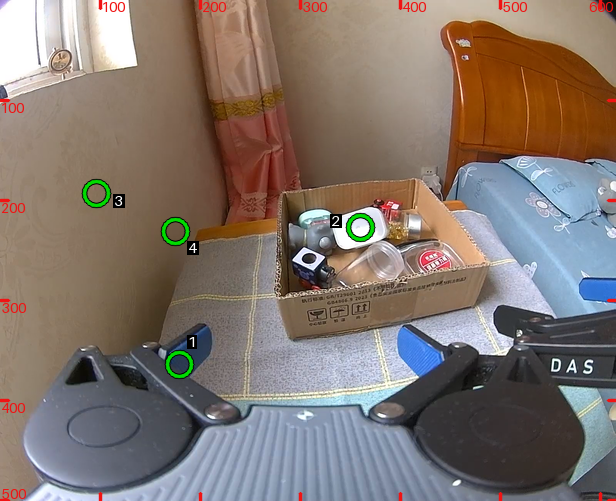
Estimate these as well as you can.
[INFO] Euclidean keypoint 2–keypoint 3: 36.7 cm
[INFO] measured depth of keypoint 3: 31.8 cm
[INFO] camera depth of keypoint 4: 57.6 cm
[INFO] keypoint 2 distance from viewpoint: 35.1 cm
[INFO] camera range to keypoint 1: 10.4 cm
